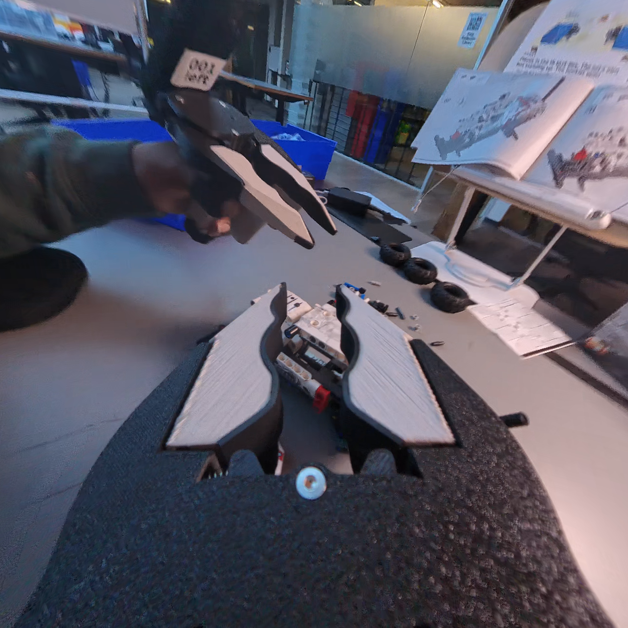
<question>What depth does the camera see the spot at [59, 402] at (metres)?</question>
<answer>0.197 metres</answer>
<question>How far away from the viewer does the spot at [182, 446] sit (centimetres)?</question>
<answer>6.2 centimetres</answer>
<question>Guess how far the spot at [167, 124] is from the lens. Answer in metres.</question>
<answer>0.193 metres</answer>
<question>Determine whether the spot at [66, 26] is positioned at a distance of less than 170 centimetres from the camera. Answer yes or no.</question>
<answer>No</answer>
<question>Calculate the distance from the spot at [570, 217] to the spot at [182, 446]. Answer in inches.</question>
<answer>18.7 inches</answer>
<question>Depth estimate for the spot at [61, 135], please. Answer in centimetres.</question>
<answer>23.3 centimetres</answer>
